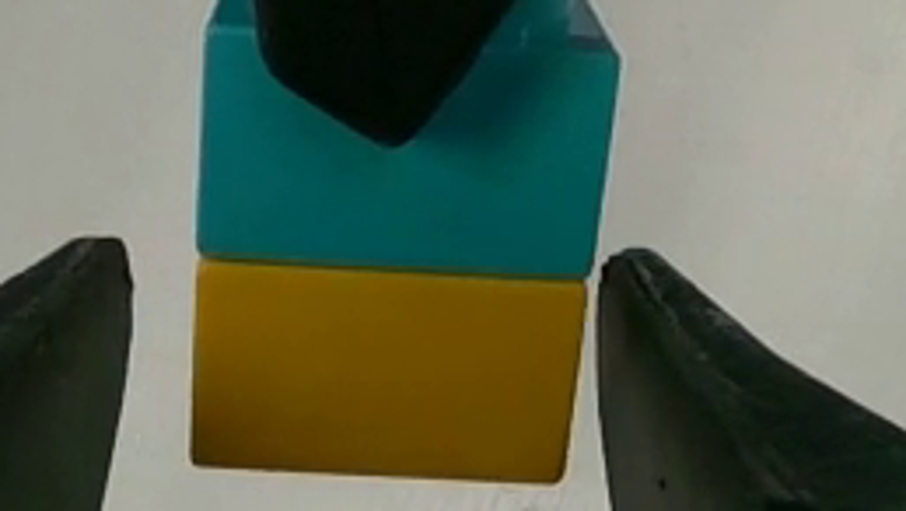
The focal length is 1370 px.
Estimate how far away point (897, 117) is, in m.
0.34
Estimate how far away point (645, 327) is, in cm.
11.8
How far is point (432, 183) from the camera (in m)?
0.11
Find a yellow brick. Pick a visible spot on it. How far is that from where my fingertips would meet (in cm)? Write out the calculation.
Where the fingertips would meet: at (351, 275), depth ≈ 14.9 cm
Yellow brick: at (327, 369), depth ≈ 11.1 cm
Forward = object depth − fingertip depth = 11.1 − 14.9 = -3.8 cm
Right of the fingertips ≈ -0.1 cm
Down from the fingertips ≈ 0.3 cm
Distance = √(forward² + right² + down²) = √((-3.8)² + (-0.1)² + 0.3²) = 3.8 cm
